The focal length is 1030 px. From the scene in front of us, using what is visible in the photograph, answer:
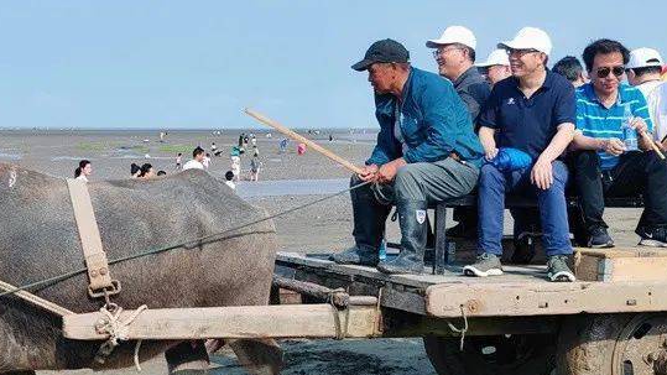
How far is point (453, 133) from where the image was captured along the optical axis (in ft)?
19.7

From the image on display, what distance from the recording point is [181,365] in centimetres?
608

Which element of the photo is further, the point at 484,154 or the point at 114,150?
the point at 114,150

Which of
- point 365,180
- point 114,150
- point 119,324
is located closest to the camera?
point 119,324

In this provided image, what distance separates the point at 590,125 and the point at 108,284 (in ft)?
10.6

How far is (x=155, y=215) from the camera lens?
18.7 ft

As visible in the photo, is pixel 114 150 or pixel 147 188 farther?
pixel 114 150

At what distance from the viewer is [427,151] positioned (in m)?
6.03

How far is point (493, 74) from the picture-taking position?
7968 millimetres

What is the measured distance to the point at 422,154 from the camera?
6038 mm

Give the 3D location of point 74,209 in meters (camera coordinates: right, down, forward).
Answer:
(-1.39, 0.12, 5.50)

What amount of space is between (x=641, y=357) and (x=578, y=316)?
467 millimetres

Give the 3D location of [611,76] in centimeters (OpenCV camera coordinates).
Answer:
(174, -69, 666)

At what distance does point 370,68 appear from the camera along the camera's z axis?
20.3 feet

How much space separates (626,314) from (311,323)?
1758 millimetres

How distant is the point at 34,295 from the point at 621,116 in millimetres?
3798

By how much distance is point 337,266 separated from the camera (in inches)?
241

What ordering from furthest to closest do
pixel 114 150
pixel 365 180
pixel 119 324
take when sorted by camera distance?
pixel 114 150
pixel 365 180
pixel 119 324

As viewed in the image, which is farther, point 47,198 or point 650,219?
point 650,219

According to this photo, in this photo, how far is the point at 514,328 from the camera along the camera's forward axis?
5.72 metres

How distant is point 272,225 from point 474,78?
204 centimetres

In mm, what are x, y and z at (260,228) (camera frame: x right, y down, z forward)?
(-419, 234, 5893)

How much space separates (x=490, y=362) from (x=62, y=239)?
3153mm
